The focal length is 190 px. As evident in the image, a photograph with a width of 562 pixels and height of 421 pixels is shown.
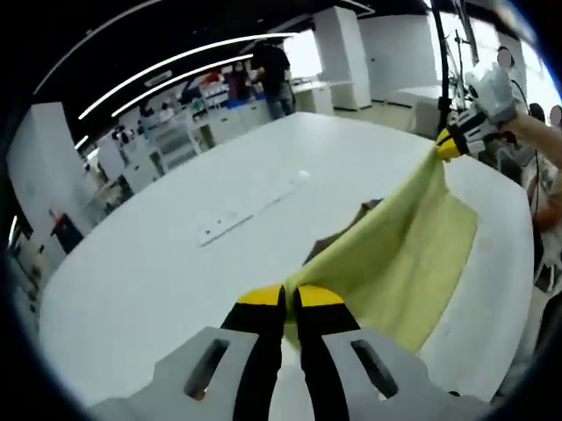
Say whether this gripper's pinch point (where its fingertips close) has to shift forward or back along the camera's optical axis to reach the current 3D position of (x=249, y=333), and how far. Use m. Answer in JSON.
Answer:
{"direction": "back", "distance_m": 0.064}

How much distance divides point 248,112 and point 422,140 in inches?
81.04

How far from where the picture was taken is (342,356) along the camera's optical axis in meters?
0.046

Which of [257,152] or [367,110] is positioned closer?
[257,152]

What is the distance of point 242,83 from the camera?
13.663ft

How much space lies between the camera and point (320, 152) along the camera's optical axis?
1.740 ft

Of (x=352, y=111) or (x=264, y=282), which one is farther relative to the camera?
(x=352, y=111)

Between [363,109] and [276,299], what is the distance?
463.1 centimetres

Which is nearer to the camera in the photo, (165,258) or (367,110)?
(165,258)

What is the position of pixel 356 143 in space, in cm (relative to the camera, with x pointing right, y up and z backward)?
(21.0, 19.7, -53.7)

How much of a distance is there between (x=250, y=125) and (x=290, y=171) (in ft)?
6.422

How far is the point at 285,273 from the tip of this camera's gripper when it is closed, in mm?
140

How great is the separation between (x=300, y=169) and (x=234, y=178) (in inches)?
7.62

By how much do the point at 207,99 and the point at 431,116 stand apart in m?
5.744

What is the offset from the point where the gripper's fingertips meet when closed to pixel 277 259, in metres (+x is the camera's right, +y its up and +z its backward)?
(-0.016, -0.031, -0.155)

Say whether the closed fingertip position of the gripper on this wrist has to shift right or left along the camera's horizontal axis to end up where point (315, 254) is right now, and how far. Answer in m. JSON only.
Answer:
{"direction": "right", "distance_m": 0.042}

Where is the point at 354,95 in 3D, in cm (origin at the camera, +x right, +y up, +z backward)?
(143.0, 243.5, -339.3)

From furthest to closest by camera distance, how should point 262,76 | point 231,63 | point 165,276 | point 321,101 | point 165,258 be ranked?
point 231,63
point 321,101
point 262,76
point 165,258
point 165,276

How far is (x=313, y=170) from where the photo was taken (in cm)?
45.6

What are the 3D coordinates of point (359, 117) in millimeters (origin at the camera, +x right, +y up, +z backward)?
(1401, 1771, -3224)

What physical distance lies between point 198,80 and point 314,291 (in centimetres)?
643.6

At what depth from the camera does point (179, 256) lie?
32.0cm

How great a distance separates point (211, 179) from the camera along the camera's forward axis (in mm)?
553

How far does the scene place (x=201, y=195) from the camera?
48.5 centimetres

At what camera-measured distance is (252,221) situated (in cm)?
35.9

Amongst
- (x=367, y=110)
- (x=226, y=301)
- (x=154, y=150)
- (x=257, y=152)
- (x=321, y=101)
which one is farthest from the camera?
(x=367, y=110)

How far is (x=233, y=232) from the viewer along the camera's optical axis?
0.346 metres
